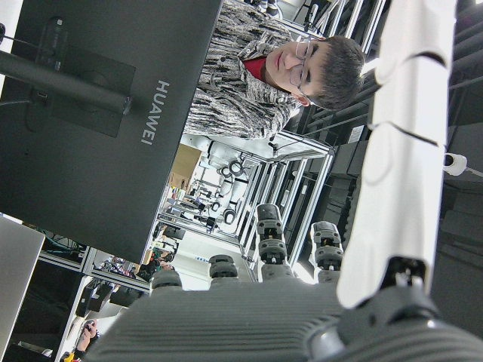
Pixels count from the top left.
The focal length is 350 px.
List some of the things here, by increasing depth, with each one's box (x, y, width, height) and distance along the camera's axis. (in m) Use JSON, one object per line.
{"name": "black Huawei monitor", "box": [0, 0, 221, 262], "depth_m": 0.599}
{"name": "clear eyeglasses", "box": [290, 37, 23, 57], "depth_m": 1.038}

